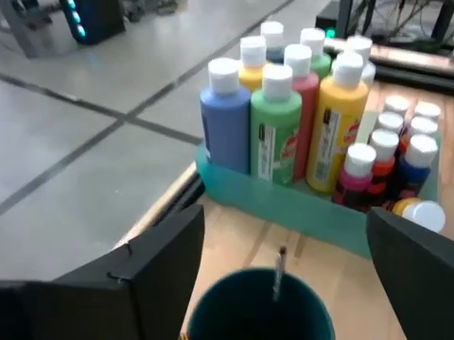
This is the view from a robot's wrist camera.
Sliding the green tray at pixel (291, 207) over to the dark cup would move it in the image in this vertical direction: down.
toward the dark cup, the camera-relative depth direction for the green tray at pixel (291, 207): closer
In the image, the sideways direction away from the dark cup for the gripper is right.
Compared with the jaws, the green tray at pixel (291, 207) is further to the right in the image.
